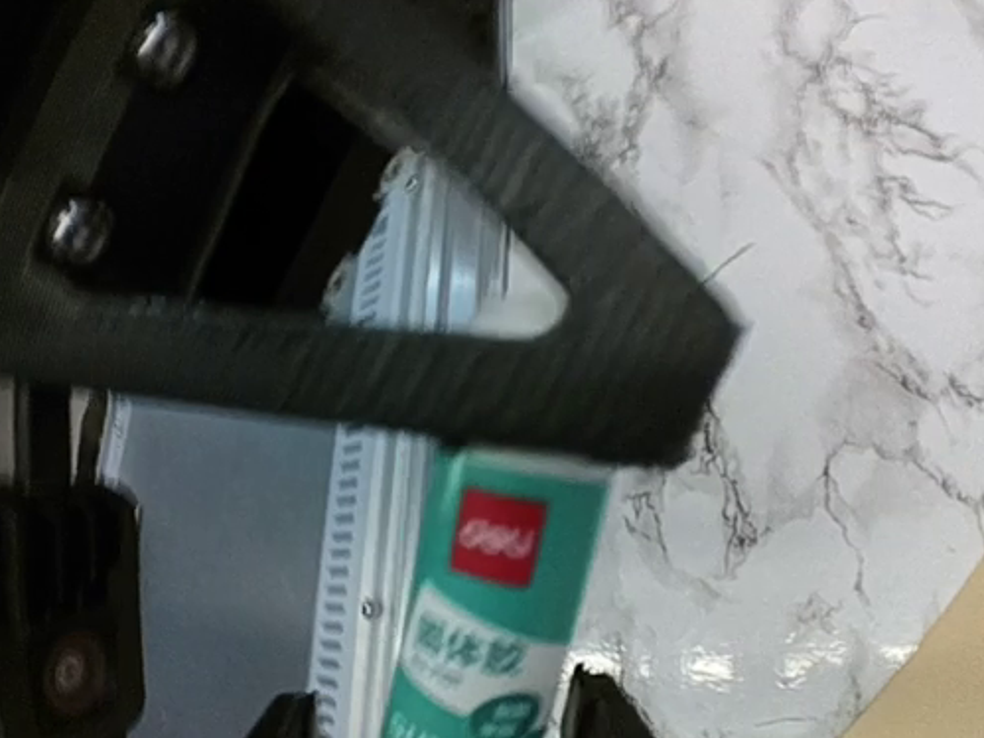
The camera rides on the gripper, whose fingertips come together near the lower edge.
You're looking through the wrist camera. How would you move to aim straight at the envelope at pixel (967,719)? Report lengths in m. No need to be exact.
Right 0.17 metres; down 0.08 metres

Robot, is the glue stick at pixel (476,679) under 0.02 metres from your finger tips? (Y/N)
N

